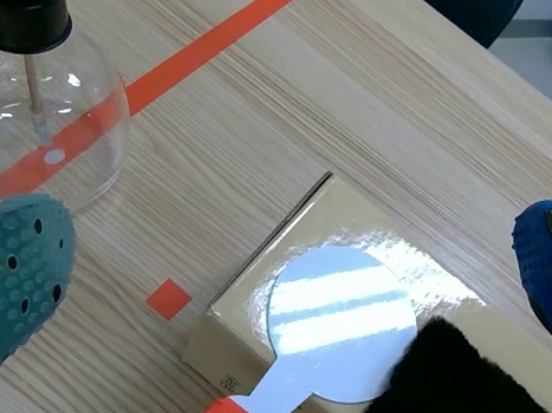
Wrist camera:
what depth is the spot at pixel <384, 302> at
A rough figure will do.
256 mm.
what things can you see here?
a clear bottle with a black top, a tan box, a shiny round paddle shape, something black and fuzzy, red-orange tape
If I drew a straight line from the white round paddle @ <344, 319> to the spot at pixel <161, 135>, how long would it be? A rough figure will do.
209 mm.
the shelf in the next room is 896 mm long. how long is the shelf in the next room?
the shelf in the next room is 896 mm long.
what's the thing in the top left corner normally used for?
it's normally used for holding liquid and dispensing it.
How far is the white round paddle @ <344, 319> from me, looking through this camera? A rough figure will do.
248 mm.
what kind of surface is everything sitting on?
a light wood-grain table
